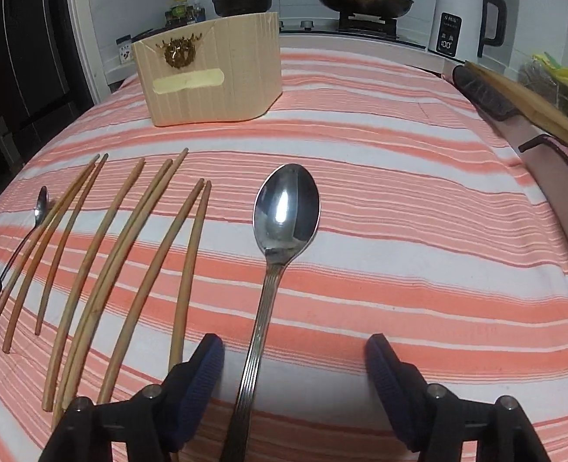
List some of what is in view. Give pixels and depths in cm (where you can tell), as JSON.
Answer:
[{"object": "white kettle", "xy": [464, 12]}, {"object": "chopsticks", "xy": [116, 265], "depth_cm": 15.2}, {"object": "ribbed spoon", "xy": [272, 279], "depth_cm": 14.1}, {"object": "wooden cutting board", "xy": [533, 104]}]

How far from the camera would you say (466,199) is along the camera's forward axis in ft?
0.585

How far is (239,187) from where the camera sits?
0.651 feet

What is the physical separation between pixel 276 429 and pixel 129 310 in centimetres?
10.4

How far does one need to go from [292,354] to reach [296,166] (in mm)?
113

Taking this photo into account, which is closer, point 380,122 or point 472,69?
point 380,122

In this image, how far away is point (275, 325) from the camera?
124 millimetres

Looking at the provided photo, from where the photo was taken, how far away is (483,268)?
135 mm

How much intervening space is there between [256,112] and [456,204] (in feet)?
0.742

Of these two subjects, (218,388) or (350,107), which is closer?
(218,388)

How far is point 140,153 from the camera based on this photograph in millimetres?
260

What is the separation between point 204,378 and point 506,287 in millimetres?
177

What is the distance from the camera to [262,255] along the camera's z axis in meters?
0.154

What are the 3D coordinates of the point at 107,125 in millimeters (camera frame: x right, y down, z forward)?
(-296, -189, 358)

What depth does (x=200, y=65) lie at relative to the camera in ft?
0.778

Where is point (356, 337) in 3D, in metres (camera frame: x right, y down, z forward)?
(0.035, 0.050, 0.116)

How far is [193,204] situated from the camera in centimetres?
19.0

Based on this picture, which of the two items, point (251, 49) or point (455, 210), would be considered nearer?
point (455, 210)
